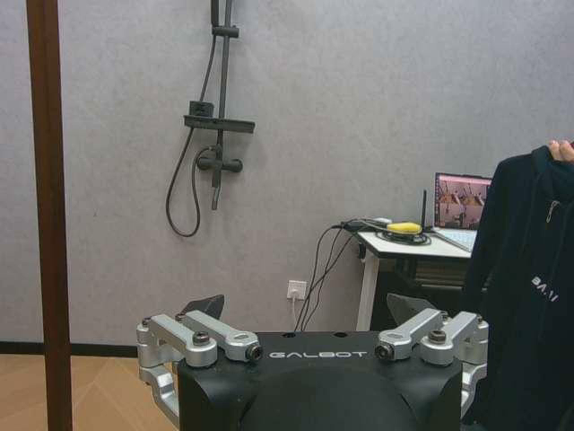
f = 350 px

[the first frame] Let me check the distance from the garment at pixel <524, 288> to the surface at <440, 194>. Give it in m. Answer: 0.80 m
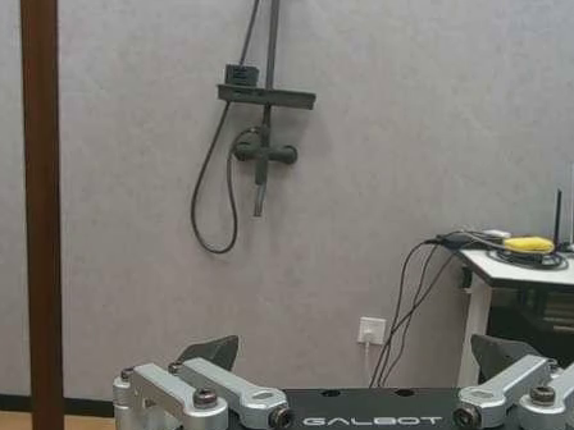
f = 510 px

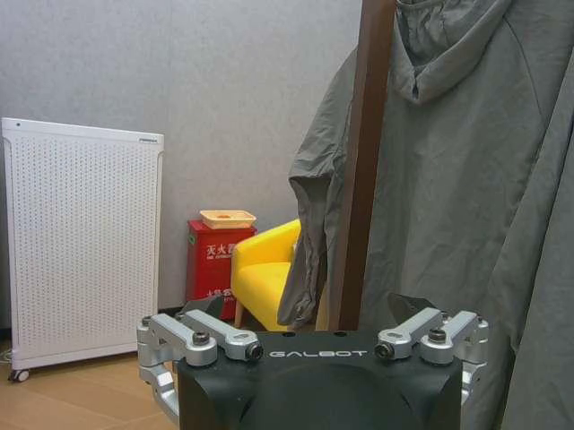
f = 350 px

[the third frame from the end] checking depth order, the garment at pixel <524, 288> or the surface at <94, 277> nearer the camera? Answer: the garment at pixel <524, 288>
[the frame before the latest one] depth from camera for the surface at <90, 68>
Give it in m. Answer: 1.57 m
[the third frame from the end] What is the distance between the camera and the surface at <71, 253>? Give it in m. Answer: 1.54 m
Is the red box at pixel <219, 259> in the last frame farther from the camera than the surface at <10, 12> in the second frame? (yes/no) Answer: yes
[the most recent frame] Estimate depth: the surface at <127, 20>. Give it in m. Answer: 1.62 m
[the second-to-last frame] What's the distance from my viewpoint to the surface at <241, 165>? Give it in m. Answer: 1.59 m
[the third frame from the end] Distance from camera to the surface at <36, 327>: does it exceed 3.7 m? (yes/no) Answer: no
